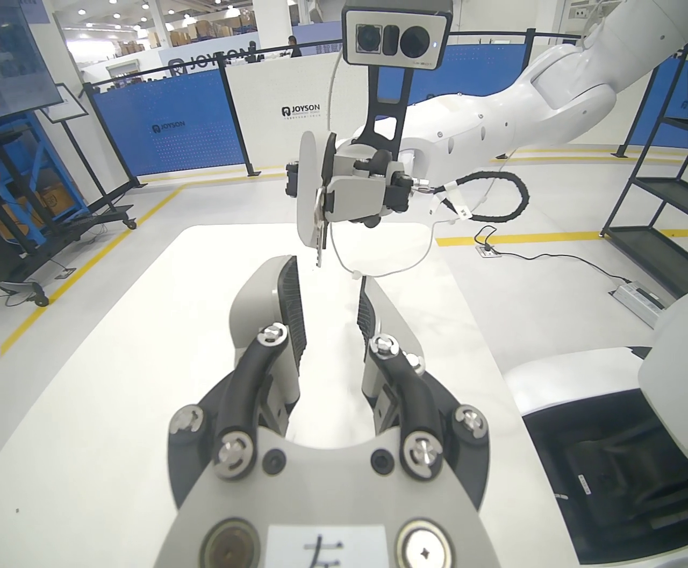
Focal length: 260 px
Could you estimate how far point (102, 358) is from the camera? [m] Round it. 0.35 m
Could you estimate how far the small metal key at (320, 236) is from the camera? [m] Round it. 0.14 m
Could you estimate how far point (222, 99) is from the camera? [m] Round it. 2.64 m
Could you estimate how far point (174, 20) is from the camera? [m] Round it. 3.00 m
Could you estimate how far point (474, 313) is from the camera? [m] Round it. 1.26 m
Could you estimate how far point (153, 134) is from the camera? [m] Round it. 2.85 m
